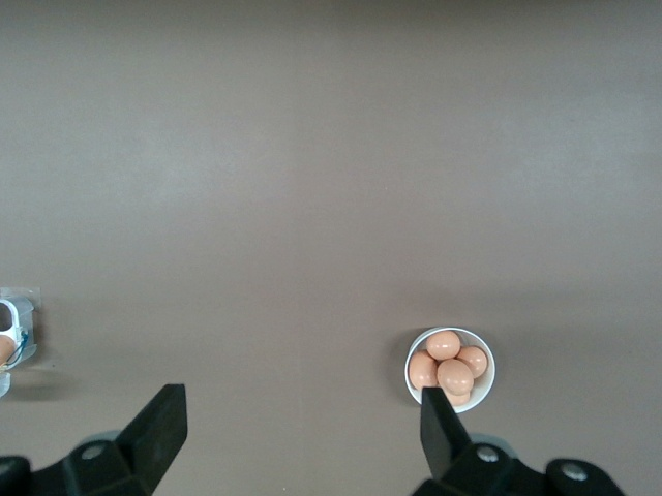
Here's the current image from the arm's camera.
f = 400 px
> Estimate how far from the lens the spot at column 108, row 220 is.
55.9cm.
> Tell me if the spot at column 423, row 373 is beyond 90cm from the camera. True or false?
False.
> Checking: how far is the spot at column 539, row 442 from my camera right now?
57.3cm.
